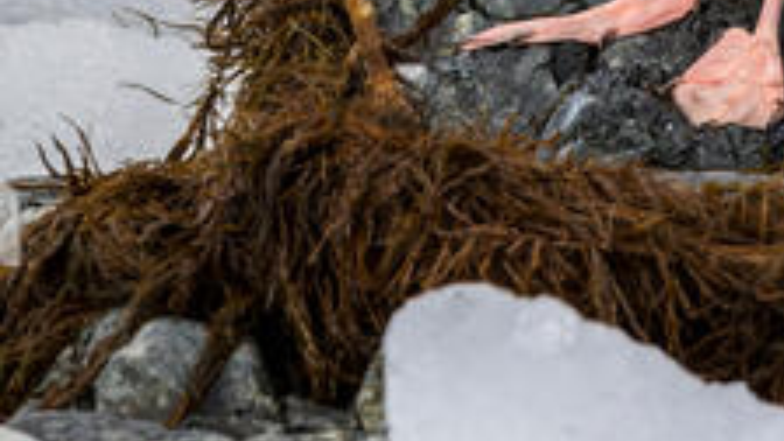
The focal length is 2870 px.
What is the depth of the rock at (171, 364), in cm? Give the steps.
Opposite edges: (94, 387), (277, 399)
Actual span ~ 22.0 cm
Apparent span = sqrt((277 - 94)**2 + (399 - 387)**2) = 183 px
Distance = focal length * actual span / apparent span = 2870 * 22.0 / 183 = 345.0 cm
